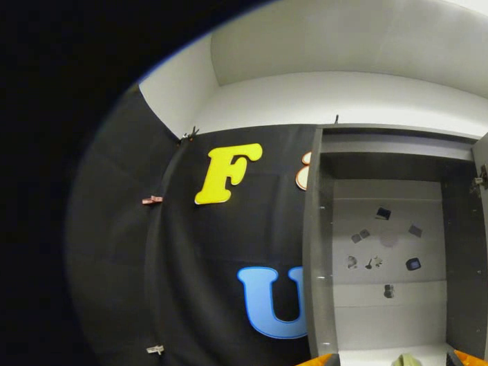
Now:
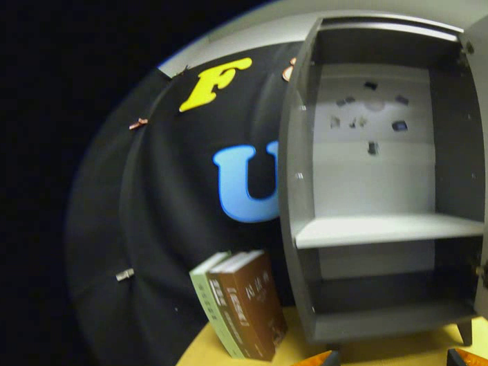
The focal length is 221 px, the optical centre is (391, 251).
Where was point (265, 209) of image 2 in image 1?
[292, 330]
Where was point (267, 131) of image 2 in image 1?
[287, 254]
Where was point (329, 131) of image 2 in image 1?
[347, 271]
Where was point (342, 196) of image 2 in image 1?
[363, 332]
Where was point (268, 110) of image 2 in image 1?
[286, 229]
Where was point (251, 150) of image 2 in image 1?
[273, 273]
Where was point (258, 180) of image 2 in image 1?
[283, 304]
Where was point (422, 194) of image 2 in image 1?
[435, 330]
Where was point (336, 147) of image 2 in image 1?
[354, 289]
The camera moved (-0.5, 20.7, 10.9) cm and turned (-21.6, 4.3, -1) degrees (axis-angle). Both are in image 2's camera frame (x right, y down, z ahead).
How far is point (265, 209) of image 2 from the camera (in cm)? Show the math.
Match in image 1: (292, 330)
Lens distortion: too large to triangulate
Depth ~ 64.4 cm
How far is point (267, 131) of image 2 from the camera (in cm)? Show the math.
Match in image 1: (287, 254)
Lens distortion: too large to triangulate
Depth ~ 56.3 cm
